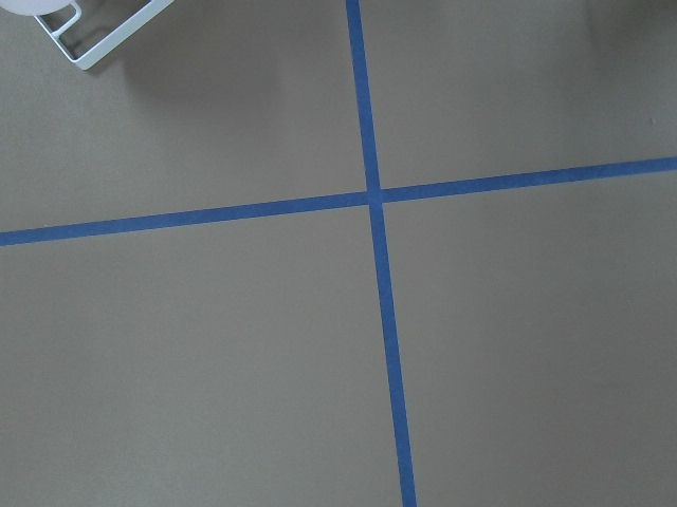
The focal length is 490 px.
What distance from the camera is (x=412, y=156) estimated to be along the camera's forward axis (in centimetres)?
35.9

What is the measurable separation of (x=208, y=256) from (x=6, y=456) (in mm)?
211

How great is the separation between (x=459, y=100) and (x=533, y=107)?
2.12 inches

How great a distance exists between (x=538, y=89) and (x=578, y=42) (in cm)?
4.5

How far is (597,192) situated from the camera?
1.165 ft

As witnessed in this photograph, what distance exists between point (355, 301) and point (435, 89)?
0.544 feet

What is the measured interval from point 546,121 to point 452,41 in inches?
3.56

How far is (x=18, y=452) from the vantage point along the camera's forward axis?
0.36 meters

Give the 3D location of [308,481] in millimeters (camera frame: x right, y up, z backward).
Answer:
(-22, -162, -354)

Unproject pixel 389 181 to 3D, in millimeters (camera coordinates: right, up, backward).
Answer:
(37, 55, -359)

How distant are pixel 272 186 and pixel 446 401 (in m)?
0.20

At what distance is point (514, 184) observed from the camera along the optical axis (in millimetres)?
357

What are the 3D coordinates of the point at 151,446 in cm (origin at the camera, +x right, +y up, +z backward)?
(-13.6, -13.9, -35.8)

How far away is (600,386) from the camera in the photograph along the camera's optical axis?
35.1 cm

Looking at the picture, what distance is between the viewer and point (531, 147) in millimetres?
357

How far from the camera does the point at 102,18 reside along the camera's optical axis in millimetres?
367

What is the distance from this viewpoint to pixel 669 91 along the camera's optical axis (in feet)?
1.17

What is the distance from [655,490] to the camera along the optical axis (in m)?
0.35
